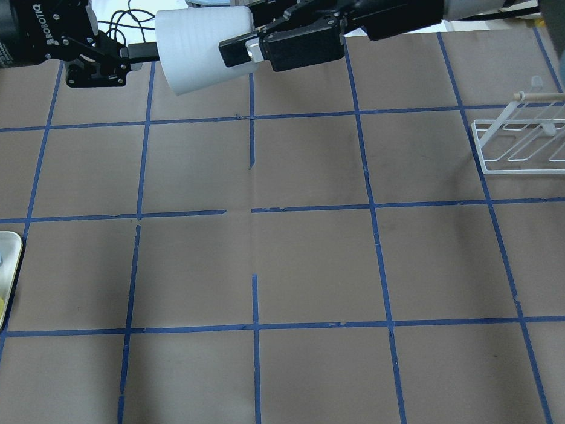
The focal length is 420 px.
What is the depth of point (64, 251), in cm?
86.8
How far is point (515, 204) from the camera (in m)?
0.860
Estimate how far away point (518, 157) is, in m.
0.894
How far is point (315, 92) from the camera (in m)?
0.997
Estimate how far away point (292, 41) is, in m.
0.324
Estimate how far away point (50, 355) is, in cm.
78.1
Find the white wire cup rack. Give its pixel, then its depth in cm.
(531, 140), 89.8 cm
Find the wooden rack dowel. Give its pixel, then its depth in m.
(516, 96), 0.760 m
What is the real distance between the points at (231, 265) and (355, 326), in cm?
25.9
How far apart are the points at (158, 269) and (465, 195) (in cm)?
64.5
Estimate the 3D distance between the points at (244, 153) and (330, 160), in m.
0.191
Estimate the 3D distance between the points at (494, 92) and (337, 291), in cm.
61.0
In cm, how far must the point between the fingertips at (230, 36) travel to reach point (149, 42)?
7.8
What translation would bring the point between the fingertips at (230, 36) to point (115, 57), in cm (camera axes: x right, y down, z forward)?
-11.1, 1.5, 1.2
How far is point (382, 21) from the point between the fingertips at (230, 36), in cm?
13.8
